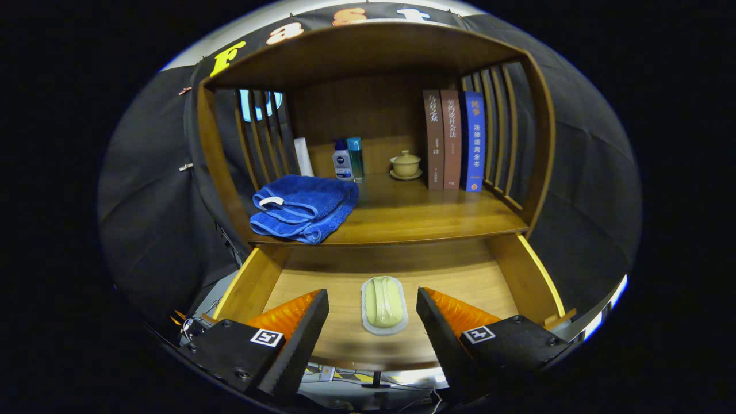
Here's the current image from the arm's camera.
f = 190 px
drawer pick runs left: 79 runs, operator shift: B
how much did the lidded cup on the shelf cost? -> Can't tell the cup's price from a photo.
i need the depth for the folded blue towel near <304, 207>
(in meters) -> 0.303
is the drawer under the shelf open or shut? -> The drawer is open.
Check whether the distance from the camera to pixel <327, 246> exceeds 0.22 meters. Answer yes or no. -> Yes
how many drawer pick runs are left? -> 79 runs
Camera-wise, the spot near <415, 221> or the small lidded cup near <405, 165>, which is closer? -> spot near <415, 221>
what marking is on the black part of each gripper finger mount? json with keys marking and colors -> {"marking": "square fiducial-style tag", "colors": ["black", "white"]}
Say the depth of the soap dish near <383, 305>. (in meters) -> 0.252
